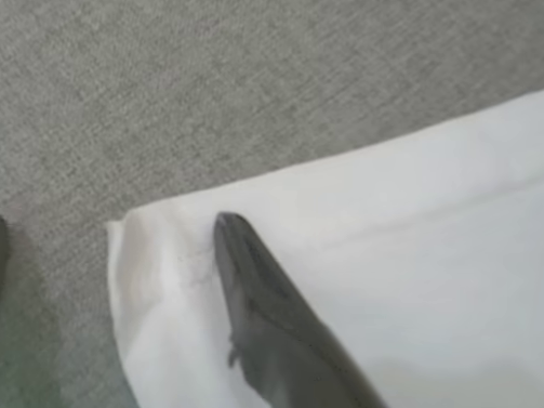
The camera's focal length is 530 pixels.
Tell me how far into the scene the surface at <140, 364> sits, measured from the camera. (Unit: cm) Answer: Its depth is about 9 cm.
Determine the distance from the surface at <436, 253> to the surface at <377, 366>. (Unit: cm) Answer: I'd say 2 cm.
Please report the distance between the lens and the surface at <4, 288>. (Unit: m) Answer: Around 0.09 m.
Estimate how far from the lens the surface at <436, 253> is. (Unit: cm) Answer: 11 cm or so.
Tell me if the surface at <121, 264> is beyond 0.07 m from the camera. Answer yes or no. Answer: yes
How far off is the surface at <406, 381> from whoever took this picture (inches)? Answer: 4 in.
